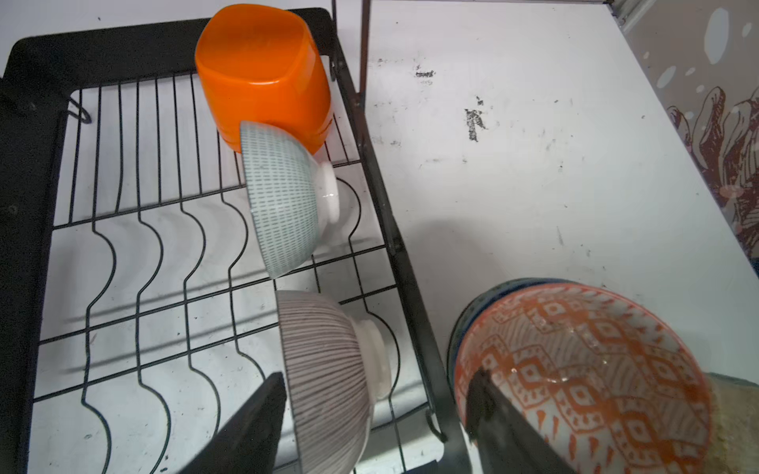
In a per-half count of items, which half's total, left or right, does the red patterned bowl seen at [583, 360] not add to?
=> left
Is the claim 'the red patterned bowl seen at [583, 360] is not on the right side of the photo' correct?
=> no
